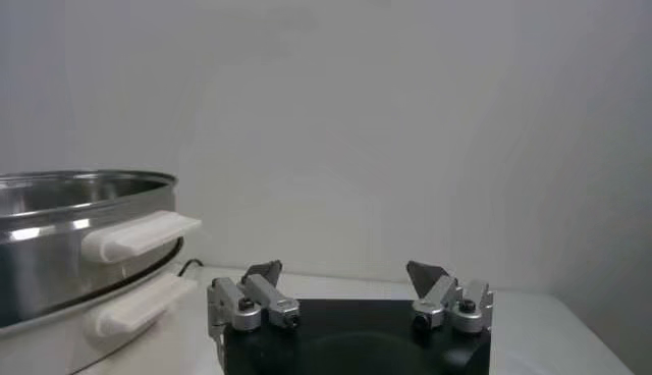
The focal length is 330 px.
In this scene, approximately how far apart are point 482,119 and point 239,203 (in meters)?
0.46

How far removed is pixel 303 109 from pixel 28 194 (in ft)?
1.34

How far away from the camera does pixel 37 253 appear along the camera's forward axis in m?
0.22

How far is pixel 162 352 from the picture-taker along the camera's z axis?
32.7 centimetres

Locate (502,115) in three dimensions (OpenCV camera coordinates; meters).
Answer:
(0.280, -0.118, 0.537)

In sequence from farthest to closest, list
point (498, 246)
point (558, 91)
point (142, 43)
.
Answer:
1. point (142, 43)
2. point (498, 246)
3. point (558, 91)

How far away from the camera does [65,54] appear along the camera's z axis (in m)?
0.68

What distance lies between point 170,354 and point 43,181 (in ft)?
0.94

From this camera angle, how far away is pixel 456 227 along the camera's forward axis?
58.2 centimetres

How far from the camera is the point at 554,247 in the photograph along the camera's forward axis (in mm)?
559

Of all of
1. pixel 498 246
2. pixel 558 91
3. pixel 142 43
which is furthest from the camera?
pixel 142 43

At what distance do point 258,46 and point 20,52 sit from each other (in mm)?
534

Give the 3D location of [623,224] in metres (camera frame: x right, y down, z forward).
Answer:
(0.475, 0.058, 0.534)

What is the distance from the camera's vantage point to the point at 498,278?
23.08 inches

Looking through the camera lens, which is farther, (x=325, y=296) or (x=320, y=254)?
(x=320, y=254)

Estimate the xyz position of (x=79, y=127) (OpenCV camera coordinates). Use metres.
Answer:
(-0.529, -0.129, 0.700)

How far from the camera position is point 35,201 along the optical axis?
42.7 cm

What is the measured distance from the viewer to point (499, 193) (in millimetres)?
559

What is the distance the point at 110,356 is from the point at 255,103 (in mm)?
452

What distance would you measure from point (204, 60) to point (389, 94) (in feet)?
1.15

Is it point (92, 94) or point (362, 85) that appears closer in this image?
point (362, 85)

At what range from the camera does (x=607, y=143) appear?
1.694ft

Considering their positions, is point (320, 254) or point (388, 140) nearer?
point (388, 140)
